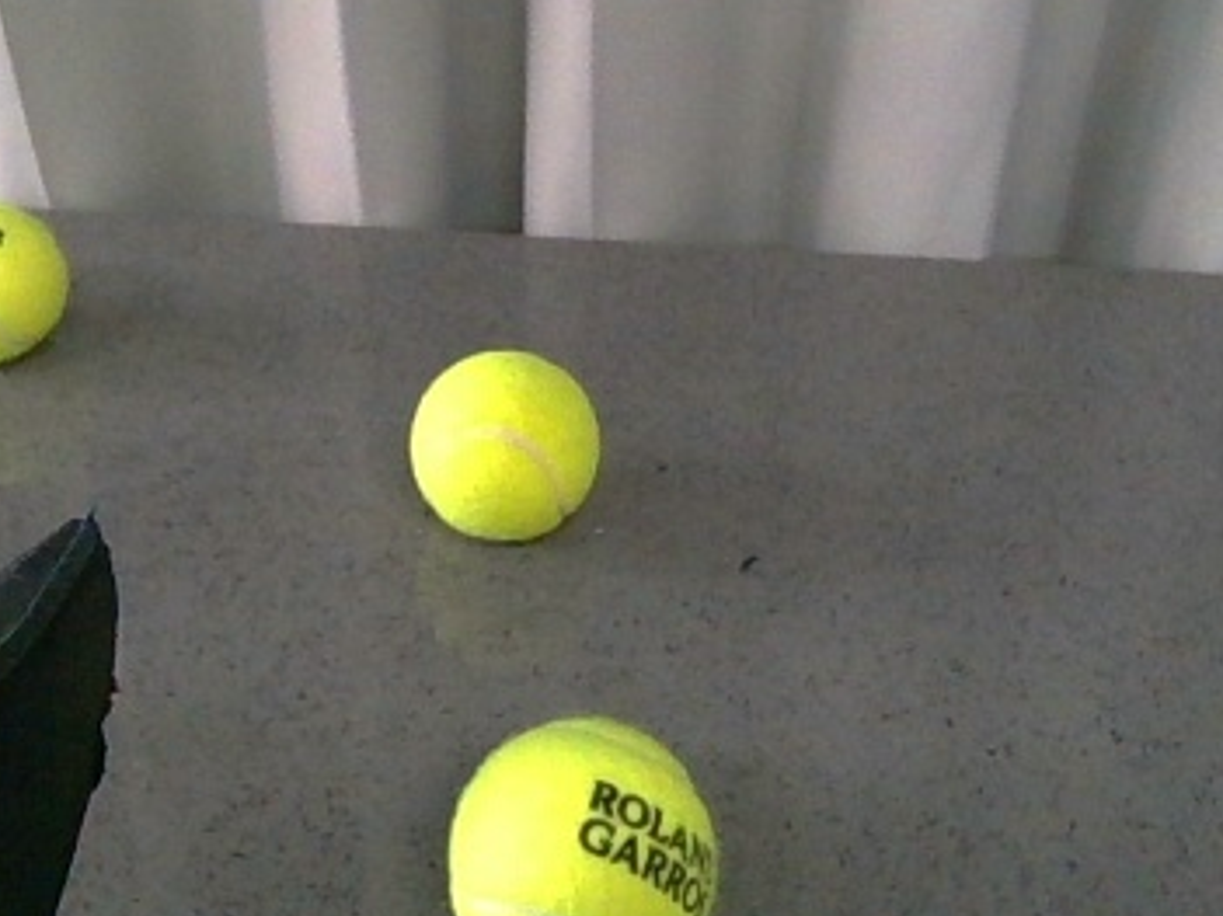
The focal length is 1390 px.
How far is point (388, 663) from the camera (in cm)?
45.3
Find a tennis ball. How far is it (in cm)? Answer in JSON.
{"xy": [583, 858], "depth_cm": 32.3}
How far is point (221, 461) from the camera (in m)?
0.542
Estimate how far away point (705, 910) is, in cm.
33.9
